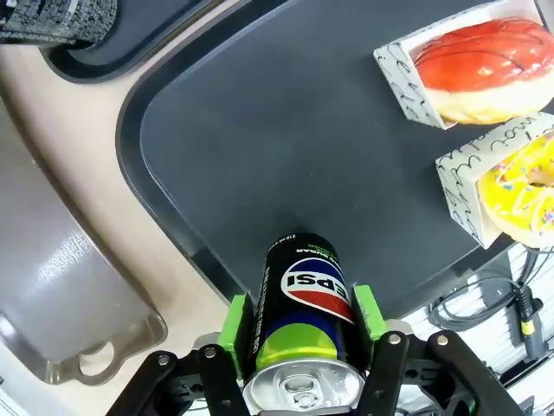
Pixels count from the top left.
At which pixel can you see a can, and how far away, in m? -> (305, 290), 0.131 metres
Point (222, 255) or point (540, 307), farther from camera? -> Point (540, 307).
